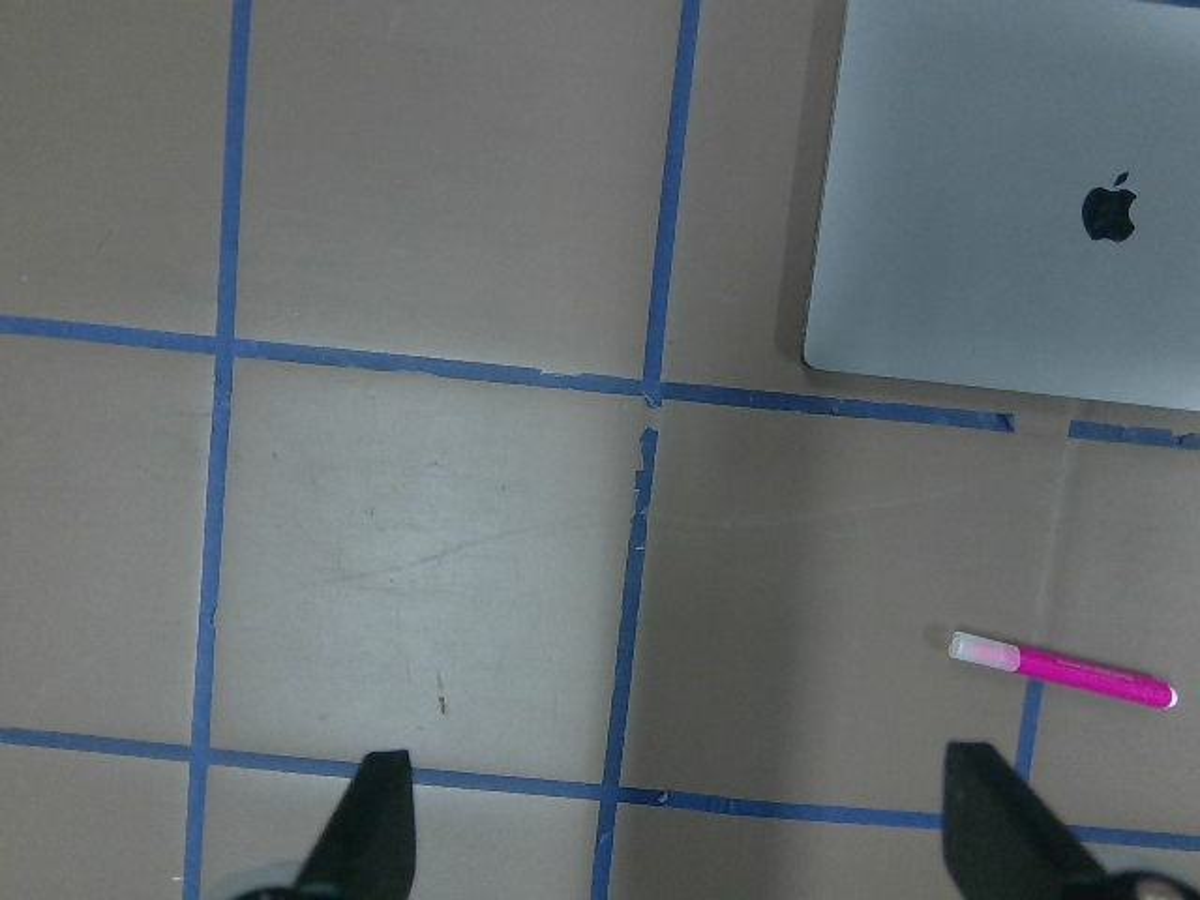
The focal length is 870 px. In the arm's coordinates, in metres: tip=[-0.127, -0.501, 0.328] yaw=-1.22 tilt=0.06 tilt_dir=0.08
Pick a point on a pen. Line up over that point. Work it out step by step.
Pen: at (1039, 664)
Spot straight below the gripper: (623, 519)
Offset right in the picture ~ 0.236 m
Offset up in the picture ~ -0.088 m
Picture right, in the arm's axes = (cos(yaw), sin(yaw)) = (cos(-1.22), sin(-1.22)) = (0.344, -0.939)
Picture up, in the arm's axes = (-sin(yaw), cos(yaw)) = (0.939, 0.344)
Move = offset right * picture right + offset up * picture up = 0.236 * (0.344, -0.939) + (-0.088) * (0.939, 0.344) = (-0.001, -0.252) m
New position = tip + move = (-0.127, -0.501) + (-0.001, -0.252) = (-0.128, -0.753) m
Length of the move = sqrt((-0.001)**2 + (-0.252)**2) = 0.252 m
Lined up before moving (within 0.02 m)? 0.252 >= 0.02, so no
